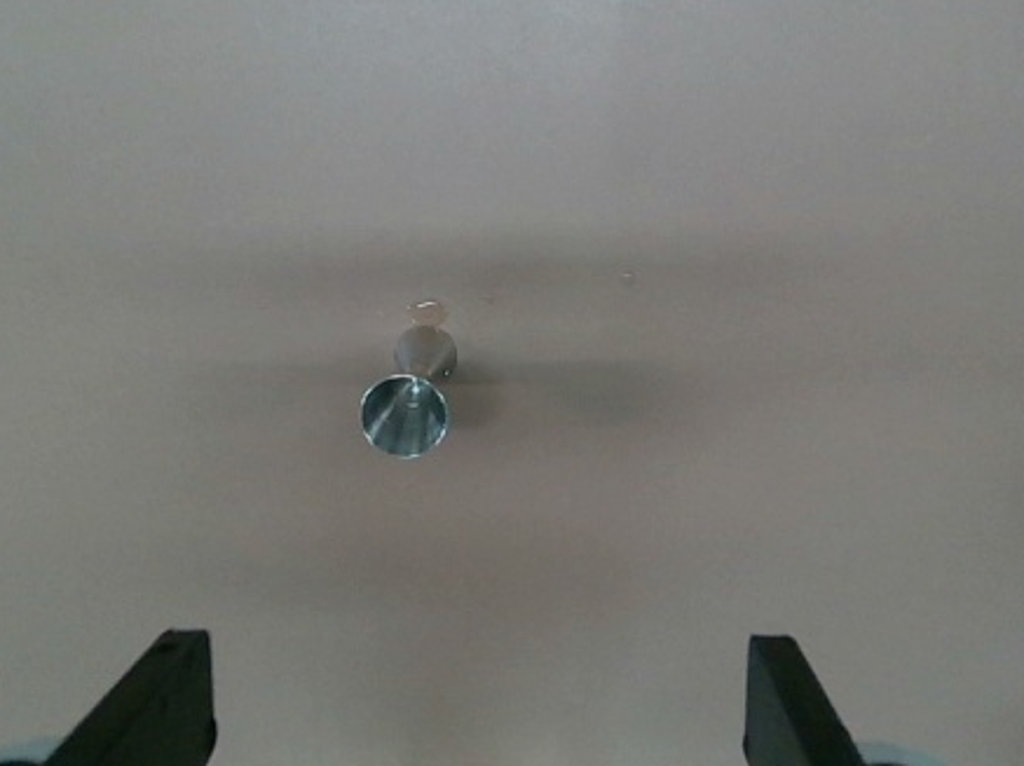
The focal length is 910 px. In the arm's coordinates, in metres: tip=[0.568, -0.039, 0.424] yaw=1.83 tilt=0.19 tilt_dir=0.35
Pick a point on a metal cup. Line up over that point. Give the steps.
Metal cup: pixel (406, 404)
Going straight down, the gripper lands at: (513, 219)
Offset right in the image ≈ -0.059 m
Offset up in the image ≈ -0.081 m
Image right, in the arm's axes = (cos(yaw), sin(yaw)) = (cos(1.83), sin(1.83)) = (-0.256, 0.967)
Image up, in the arm's axes = (-sin(yaw), cos(yaw)) = (-0.967, -0.256)
Move = offset right × image right + offset up × image up = -0.059 × (-0.256, 0.967) + (-0.081) × (-0.967, -0.256) = (0.093, -0.036) m
Target = tip + move = (0.568, -0.039) + (0.093, -0.036) = (0.661, -0.075) m
Length of the move = √(0.093² + (-0.036)²) = 0.100 m
Lined up to begin with (within 0.02 m)? 0.100 ≥ 0.02, so no
